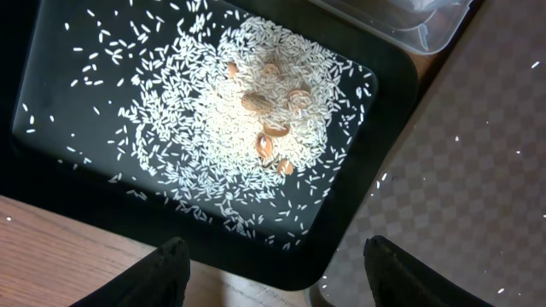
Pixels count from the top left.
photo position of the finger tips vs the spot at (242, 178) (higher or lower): Lower.
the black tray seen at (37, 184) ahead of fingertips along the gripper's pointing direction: 9 cm.
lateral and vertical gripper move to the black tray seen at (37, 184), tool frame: Left: 17 cm and down: 3 cm.
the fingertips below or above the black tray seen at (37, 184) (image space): Below.
